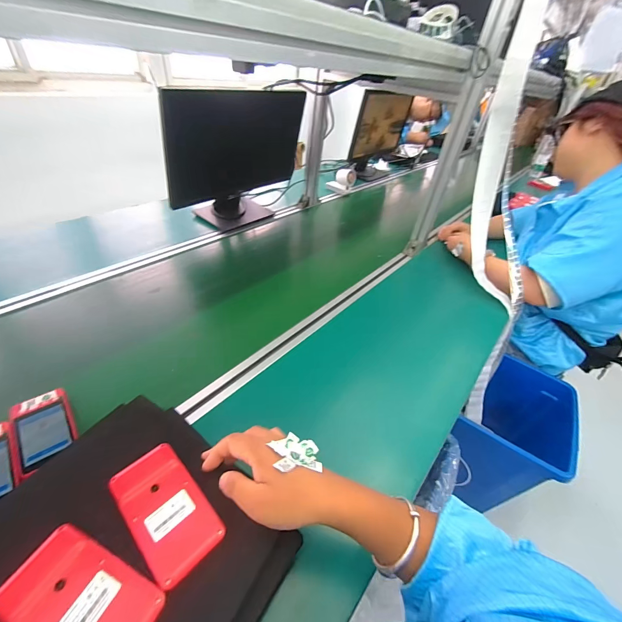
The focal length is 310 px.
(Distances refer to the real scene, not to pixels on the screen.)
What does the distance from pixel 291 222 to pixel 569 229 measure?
804 mm

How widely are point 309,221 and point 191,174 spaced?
48.6 cm

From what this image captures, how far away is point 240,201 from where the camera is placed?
1070 millimetres

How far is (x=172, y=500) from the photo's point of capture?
0.985ft

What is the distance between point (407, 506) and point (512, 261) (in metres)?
0.665

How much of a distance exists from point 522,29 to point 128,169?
168.5 cm

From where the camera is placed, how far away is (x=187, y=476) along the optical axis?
1.048ft

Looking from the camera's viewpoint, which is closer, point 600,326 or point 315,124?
point 600,326

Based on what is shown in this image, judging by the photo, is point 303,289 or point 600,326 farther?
point 303,289

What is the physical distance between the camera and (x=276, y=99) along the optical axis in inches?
34.57

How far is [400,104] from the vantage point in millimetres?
1448

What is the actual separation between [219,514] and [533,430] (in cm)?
94.3

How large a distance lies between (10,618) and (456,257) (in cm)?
105.3

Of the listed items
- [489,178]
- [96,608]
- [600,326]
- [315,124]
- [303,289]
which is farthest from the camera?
[303,289]

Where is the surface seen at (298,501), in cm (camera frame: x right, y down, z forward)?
(-1.1, 17.1, 27.4)

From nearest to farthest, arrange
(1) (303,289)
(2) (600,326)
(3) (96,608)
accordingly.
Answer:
(3) (96,608)
(2) (600,326)
(1) (303,289)

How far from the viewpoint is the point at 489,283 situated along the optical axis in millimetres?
818

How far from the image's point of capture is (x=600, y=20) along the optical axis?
1.785 meters

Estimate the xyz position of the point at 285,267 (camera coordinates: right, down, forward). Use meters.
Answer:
(-0.095, -0.161, 1.142)

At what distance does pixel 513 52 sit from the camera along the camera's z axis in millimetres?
584

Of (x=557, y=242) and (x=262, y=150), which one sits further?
(x=262, y=150)

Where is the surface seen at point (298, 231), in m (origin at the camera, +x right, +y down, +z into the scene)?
(-0.047, -0.305, 1.170)

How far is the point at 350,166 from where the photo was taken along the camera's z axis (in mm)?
1523
